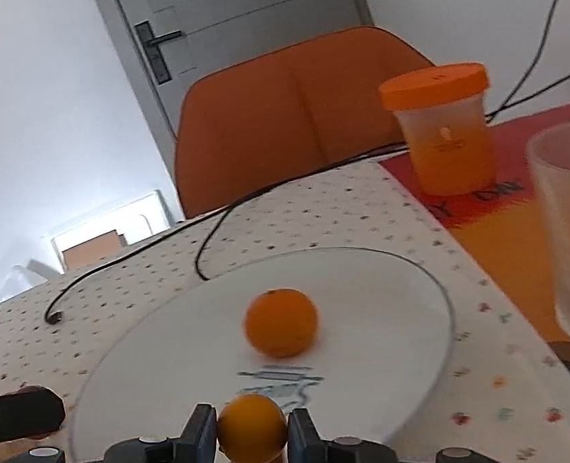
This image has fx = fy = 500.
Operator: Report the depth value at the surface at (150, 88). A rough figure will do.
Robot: Maybe 168 cm.
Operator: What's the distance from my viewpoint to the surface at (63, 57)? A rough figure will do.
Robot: I'd say 160 cm.
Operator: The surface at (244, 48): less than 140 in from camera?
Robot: Yes
